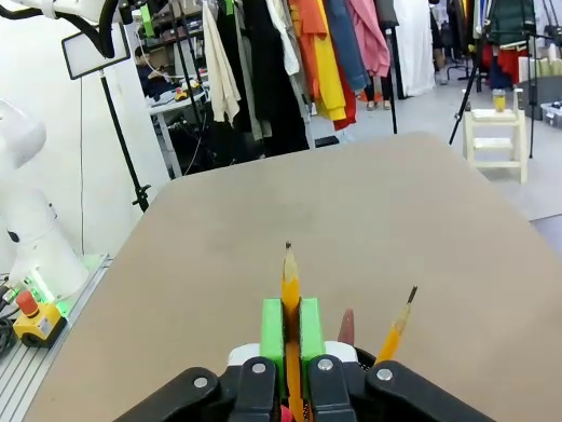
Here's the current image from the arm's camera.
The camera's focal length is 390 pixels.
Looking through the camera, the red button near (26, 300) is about 609 millimetres away.
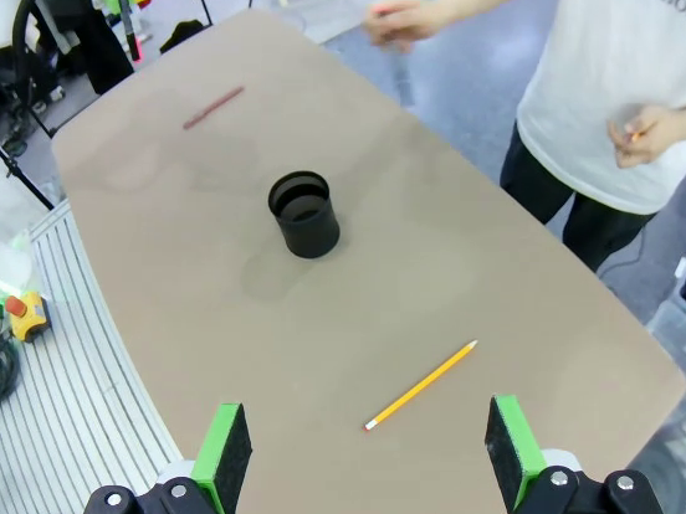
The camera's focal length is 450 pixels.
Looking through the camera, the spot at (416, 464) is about 494 millimetres away.
